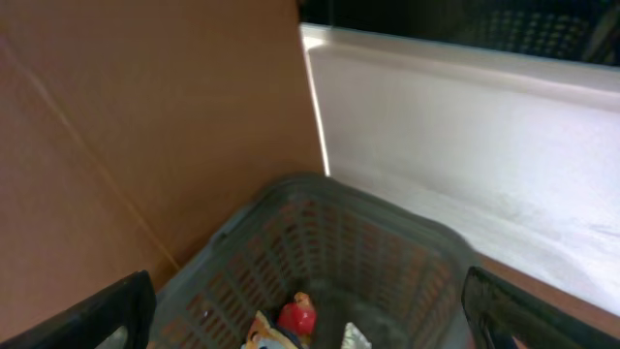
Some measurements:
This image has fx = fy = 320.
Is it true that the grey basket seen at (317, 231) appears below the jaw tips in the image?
no

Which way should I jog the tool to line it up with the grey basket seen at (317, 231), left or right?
right

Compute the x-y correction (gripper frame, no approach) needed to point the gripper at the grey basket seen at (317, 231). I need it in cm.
right: 1.1 cm, then down: 24.7 cm

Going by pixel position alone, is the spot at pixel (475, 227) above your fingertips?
yes

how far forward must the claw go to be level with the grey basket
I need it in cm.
roughly 36.7 cm

